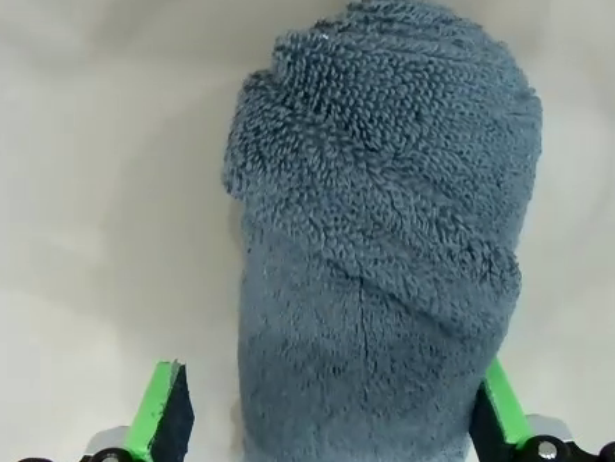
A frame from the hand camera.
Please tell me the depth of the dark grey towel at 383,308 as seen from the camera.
Approximately 10.8 cm
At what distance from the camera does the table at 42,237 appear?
Approximately 15.4 cm
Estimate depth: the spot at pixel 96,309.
Approximately 16.7 cm
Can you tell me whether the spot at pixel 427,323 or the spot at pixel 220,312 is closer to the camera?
The spot at pixel 427,323
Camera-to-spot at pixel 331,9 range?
Approximately 14.4 cm
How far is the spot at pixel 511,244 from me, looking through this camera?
Approximately 11.4 cm
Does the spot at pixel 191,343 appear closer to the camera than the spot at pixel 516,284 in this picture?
No
